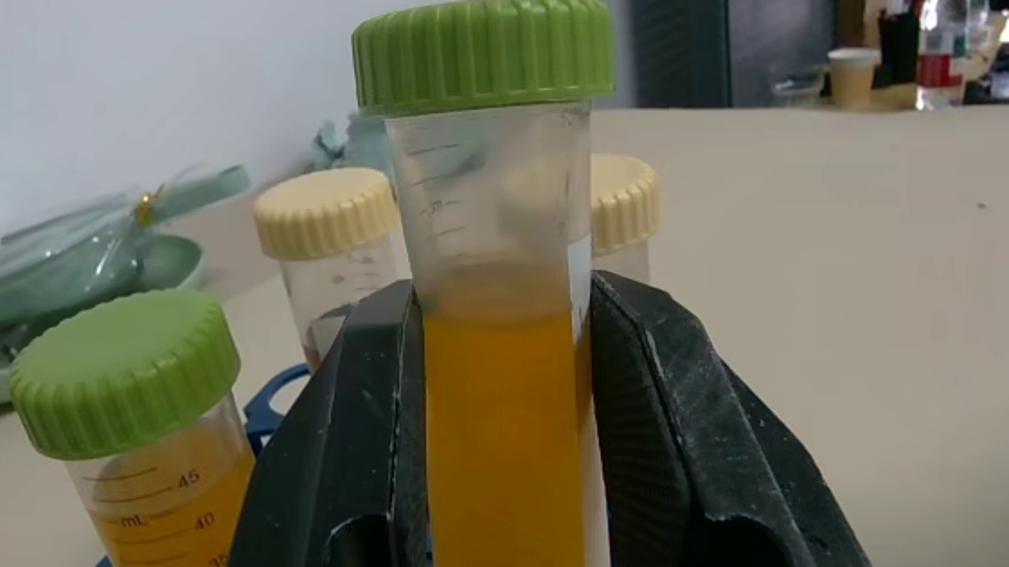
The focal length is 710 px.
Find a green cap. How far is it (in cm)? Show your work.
Pixel: (520, 47)
Opposite edges: (355, 65), (611, 42)
Span in the image = sqrt((611 - 355)^2 + (65 - 42)^2) = 257 px
True span: about 3.0 cm
Distance from the camera = focal length * true span / span in the image = 710 * 3.0 / 257 = 8.3 cm
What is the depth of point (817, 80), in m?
1.216
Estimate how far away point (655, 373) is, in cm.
7.0
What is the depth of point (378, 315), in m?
0.087
